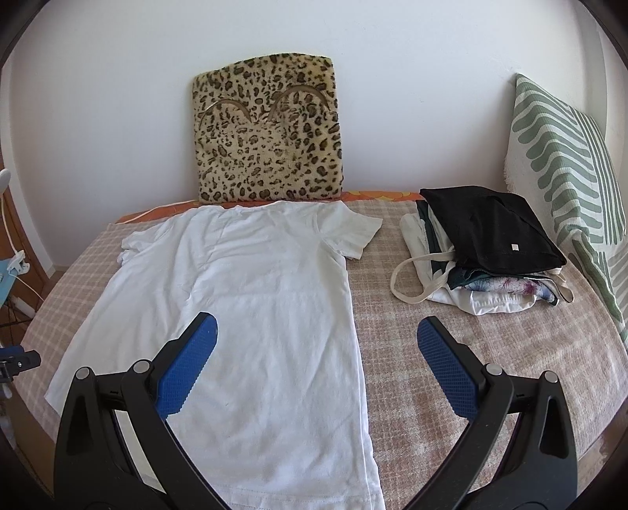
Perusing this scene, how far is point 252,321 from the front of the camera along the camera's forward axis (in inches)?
10.11

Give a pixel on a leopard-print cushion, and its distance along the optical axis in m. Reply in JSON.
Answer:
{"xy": [271, 133], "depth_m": 0.504}

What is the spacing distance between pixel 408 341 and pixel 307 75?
52.7 centimetres

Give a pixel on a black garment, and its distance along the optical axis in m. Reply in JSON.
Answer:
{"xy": [491, 235], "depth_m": 0.249}

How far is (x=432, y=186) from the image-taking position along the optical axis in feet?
2.020

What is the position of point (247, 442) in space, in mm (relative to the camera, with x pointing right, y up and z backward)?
(-56, -160, -146)

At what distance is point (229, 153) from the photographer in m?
0.519

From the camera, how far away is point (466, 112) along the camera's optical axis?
494 millimetres

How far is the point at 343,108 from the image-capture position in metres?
0.525

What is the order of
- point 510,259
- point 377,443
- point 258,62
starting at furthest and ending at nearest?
point 258,62, point 510,259, point 377,443

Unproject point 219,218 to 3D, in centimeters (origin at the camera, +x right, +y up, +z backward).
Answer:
(-19.5, 6.0, -46.2)

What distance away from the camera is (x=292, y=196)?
0.536 metres

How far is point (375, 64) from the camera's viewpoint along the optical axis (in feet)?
1.498

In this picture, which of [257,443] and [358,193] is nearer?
[257,443]

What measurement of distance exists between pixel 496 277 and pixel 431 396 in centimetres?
16.3

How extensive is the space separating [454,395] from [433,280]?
0.204 meters

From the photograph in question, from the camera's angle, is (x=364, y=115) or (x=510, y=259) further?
(x=364, y=115)

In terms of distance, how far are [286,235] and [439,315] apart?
26.3 centimetres

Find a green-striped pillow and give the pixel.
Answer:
(565, 165)

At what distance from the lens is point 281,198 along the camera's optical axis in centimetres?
54.0
